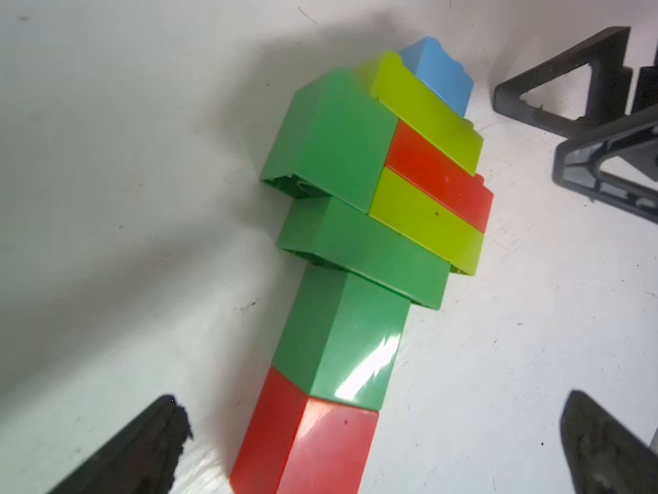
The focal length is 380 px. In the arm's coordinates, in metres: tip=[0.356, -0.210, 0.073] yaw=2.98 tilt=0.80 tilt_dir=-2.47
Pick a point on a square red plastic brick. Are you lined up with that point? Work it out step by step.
Square red plastic brick: at (298, 470)
Going straight down, the gripper lands at: (312, 370)
Error right in the picture ≈ -0.005 m
Error up in the picture ≈ -0.026 m
Picture right, in the arm's axes = (cos(yaw), sin(yaw)) = (cos(2.98), sin(2.98)) = (-0.987, 0.161)
Picture up, in the arm's axes = (-sin(yaw), cos(yaw)) = (-0.161, -0.987)
Move = error right × picture right + error up × picture up = -0.005 × (-0.987, 0.161) + (-0.026) × (-0.161, -0.987) = (0.009, 0.025) m
New position = tip + move = (0.356, -0.210) + (0.009, 0.025) = (0.365, -0.185) m
Length of the move = √(0.009² + 0.025²) = 0.027 m
Lined up (within 0.02 m)? 0.027 ≥ 0.02, so no
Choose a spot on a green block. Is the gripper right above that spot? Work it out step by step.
Green block: at (348, 318)
Going straight down, the gripper lands at: (312, 370)
Error right in the picture ≈ 0.012 m
Error up in the picture ≈ 0.015 m
Picture right, in the arm's axes = (cos(yaw), sin(yaw)) = (cos(2.98), sin(2.98)) = (-0.987, 0.161)
Picture up, in the arm's axes = (-sin(yaw), cos(yaw)) = (-0.161, -0.987)
Move = error right × picture right + error up × picture up = 0.012 × (-0.987, 0.161) + 0.015 × (-0.161, -0.987) = (-0.014, -0.013) m
New position = tip + move = (0.356, -0.210) + (-0.014, -0.013) = (0.342, -0.223) m
Length of the move = √((-0.014)² + (-0.013)²) = 0.019 m
Lined up (within 0.02 m)? 0.019 < 0.02, so yes
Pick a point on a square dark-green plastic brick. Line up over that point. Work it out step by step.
Square dark-green plastic brick: at (329, 233)
Going straight down, the gripper lands at: (312, 370)
Error right in the picture ≈ 0.003 m
Error up in the picture ≈ 0.042 m
Picture right, in the arm's axes = (cos(yaw), sin(yaw)) = (cos(2.98), sin(2.98)) = (-0.987, 0.161)
Picture up, in the arm's axes = (-sin(yaw), cos(yaw)) = (-0.161, -0.987)
Move = error right × picture right + error up × picture up = 0.003 × (-0.987, 0.161) + 0.042 × (-0.161, -0.987) = (-0.010, -0.041) m
New position = tip + move = (0.356, -0.210) + (-0.010, -0.041) = (0.346, -0.251) m
Length of the move = √((-0.010)² + (-0.041)²) = 0.042 m
Lined up before moving (within 0.02 m)? 0.042 ≥ 0.02, so no
